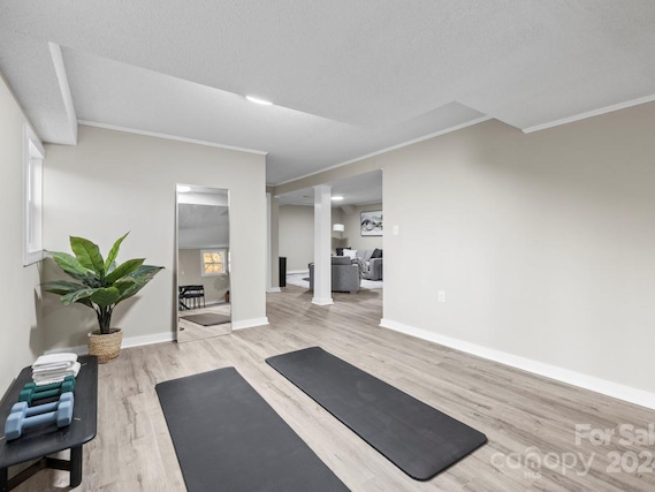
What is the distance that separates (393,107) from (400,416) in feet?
7.18

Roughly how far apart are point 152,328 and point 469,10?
3979 mm

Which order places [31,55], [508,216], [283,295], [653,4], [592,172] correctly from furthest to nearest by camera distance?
[283,295] > [508,216] > [592,172] > [31,55] > [653,4]

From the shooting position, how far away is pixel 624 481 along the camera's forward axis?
5.18ft

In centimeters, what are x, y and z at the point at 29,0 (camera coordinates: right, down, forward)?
(-124, -102, 131)

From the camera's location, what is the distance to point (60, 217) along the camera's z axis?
3.17m

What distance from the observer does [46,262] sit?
10.2 feet

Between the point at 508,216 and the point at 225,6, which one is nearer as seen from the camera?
the point at 225,6

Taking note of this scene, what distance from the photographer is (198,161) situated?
392 cm

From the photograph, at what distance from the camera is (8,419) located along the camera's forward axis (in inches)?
53.2

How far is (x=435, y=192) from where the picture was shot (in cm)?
368

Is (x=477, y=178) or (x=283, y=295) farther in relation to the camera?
(x=283, y=295)

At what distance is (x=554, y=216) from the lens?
2742mm

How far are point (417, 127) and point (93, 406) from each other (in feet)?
11.6

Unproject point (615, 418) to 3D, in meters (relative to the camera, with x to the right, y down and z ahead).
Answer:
(1.92, 1.16, 2.12)

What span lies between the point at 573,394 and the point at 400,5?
2904mm

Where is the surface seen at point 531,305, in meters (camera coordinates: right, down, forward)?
(1.86, 0.55, 2.88)

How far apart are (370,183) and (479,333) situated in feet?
12.7

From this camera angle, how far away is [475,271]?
3303 mm

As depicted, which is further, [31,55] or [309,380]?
[309,380]

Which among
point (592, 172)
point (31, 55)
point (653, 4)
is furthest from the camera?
point (592, 172)

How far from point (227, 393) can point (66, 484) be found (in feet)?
3.34

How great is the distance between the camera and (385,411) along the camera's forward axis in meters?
2.17
